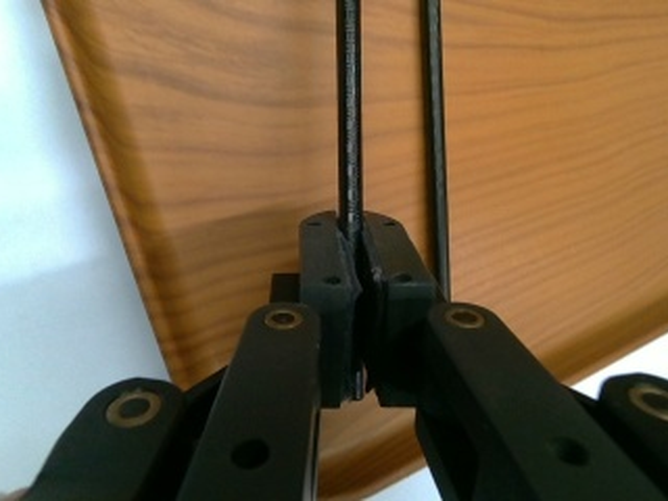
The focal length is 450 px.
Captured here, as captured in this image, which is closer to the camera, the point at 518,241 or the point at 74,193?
the point at 74,193

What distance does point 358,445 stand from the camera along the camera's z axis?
117 millimetres

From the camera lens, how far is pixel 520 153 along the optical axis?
0.461ft

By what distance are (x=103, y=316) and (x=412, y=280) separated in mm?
72

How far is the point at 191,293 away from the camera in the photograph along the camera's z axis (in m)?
0.105

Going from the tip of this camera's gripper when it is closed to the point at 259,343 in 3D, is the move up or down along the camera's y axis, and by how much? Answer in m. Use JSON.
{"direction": "down", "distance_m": 0.018}

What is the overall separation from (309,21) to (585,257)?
0.111 metres

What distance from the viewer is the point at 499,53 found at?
0.140 m

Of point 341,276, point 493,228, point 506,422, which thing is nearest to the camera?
point 506,422

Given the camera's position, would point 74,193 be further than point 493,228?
No

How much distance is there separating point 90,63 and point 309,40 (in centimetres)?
5.4

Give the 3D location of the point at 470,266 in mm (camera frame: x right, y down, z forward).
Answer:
(39, 5, 132)

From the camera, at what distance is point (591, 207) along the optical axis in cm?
15.0

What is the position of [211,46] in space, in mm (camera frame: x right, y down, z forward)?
(-30, -50, 109)

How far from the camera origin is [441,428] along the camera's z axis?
0.073 metres

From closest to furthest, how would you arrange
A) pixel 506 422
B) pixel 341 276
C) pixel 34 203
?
1. pixel 506 422
2. pixel 341 276
3. pixel 34 203

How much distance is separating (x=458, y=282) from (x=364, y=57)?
2.68 inches

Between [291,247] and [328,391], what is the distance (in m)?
0.043

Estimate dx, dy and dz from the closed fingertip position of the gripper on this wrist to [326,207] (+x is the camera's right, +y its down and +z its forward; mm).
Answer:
(-3, -7, 11)

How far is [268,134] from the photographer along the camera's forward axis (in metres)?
0.112

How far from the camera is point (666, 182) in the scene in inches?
6.44

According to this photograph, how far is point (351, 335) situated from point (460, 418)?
0.080ft

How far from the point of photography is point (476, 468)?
2.56 inches

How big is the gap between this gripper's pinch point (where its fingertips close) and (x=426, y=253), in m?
0.034

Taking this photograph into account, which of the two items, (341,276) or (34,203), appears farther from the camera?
(34,203)

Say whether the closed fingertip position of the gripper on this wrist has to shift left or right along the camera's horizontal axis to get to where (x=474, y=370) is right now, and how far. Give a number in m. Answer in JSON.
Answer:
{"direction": "right", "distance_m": 0.019}

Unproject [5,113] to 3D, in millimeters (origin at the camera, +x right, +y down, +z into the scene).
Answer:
(-74, -31, 98)
